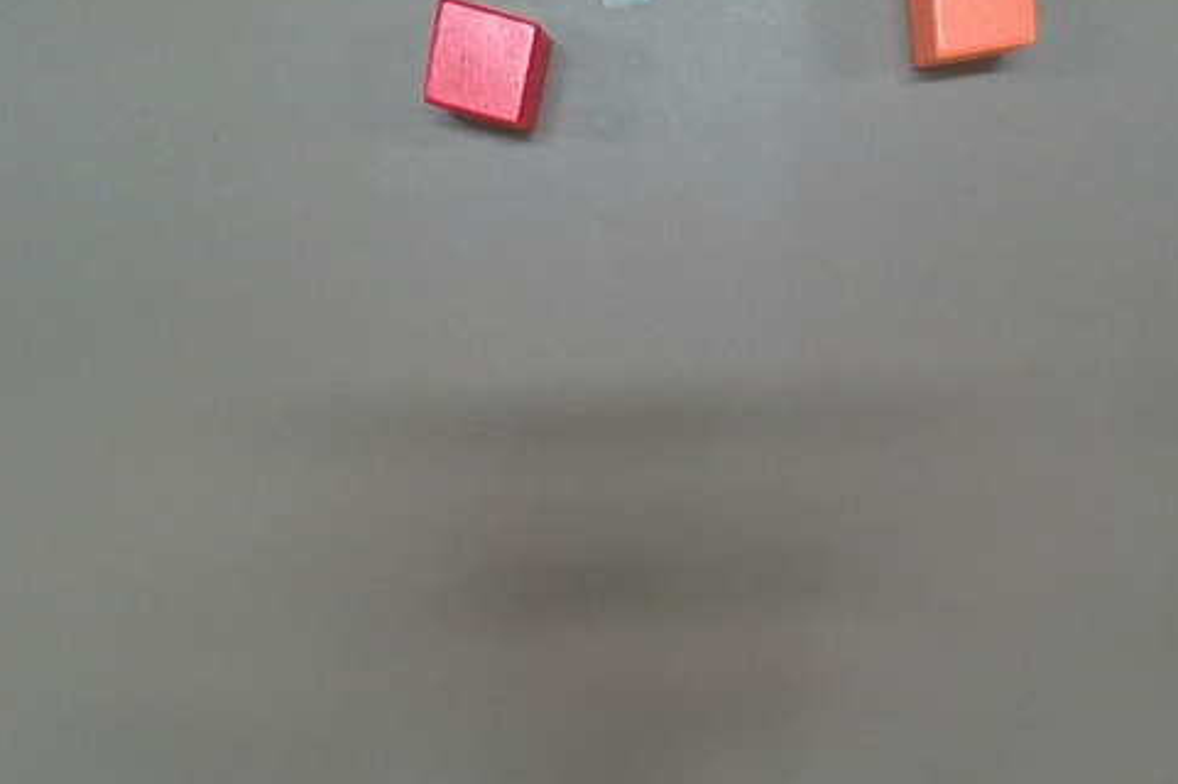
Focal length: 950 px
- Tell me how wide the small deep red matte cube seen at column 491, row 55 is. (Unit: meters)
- Maybe 0.056m.
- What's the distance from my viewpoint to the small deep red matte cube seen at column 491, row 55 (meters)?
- Somewhere near 0.460m.
